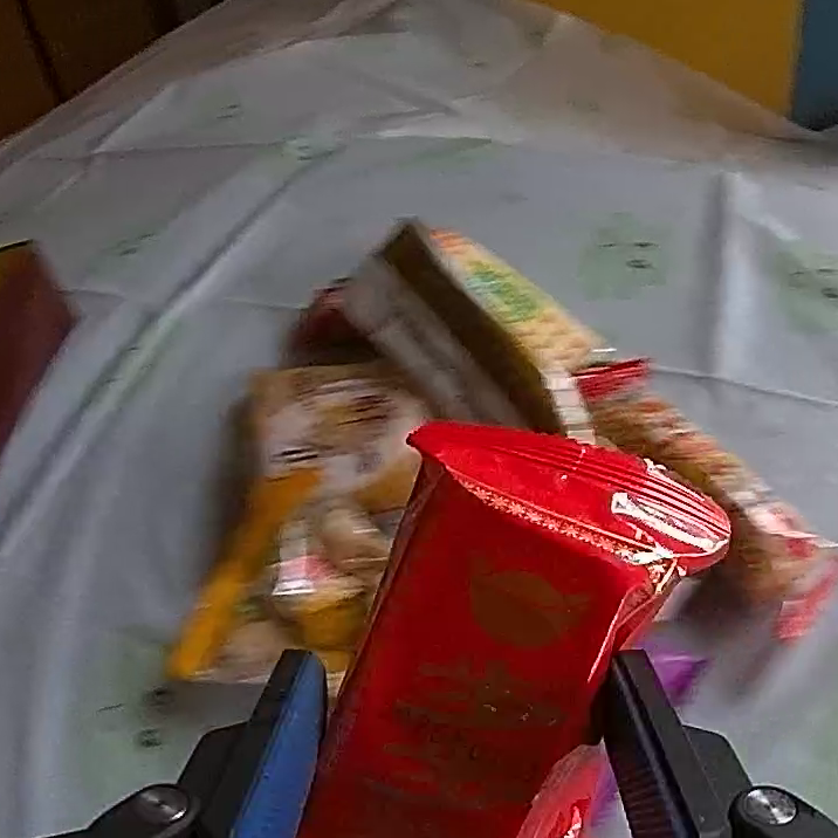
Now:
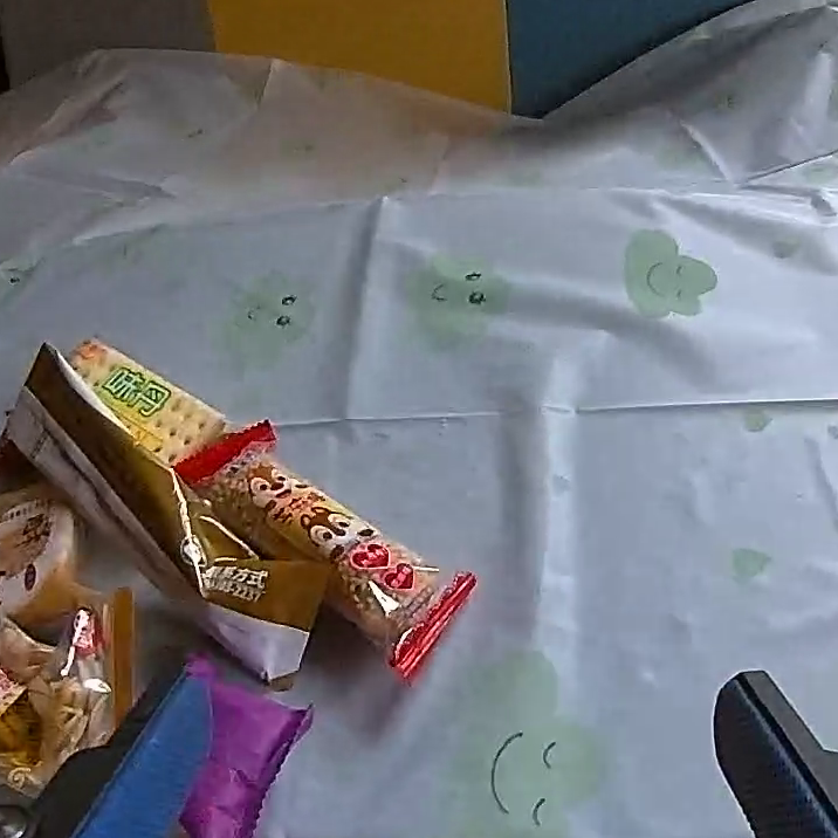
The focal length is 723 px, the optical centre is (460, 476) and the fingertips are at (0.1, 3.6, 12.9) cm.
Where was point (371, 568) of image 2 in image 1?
[772, 530]
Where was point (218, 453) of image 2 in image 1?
[597, 379]
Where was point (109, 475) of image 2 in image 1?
[486, 371]
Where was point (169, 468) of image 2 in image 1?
[559, 380]
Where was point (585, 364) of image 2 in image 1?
out of view
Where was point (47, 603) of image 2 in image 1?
[384, 492]
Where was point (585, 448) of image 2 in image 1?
out of view
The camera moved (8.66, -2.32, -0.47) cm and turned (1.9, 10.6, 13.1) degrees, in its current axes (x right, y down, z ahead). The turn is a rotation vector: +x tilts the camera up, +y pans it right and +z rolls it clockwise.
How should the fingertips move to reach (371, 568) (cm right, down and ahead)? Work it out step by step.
In image 1: (772, 530)
Lens distortion: too large to triangulate
Depth by eye: about 22.4 cm
Right of the camera = (x - centre x) * depth / focal length = (371 - 460) * 22.4 / 723 = -2.8 cm
Down from the camera = (y - centre y) * depth / focal length = (568 - 476) * 22.4 / 723 = 2.9 cm
Offset = (right, down, depth) - fingertips = (-2.8, 2.9, 22.4) - (0.1, 3.6, 12.9) = (-2.9, -0.7, 9.5) cm
If I closed now, would that point be between the fingertips? no
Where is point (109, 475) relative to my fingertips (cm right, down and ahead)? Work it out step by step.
In image 1: (486, 371)
Lens distortion: too large to triangulate
Depth by eye: about 24.6 cm
Right of the camera: about -13.1 cm
Down from the camera: about 0.0 cm
Offset = (right, down, depth) - fingertips = (-13.1, 0.0, 24.6) - (0.1, 3.6, 12.9) = (-13.2, -3.6, 11.7) cm
If I closed now, would that point be between the fingertips? no
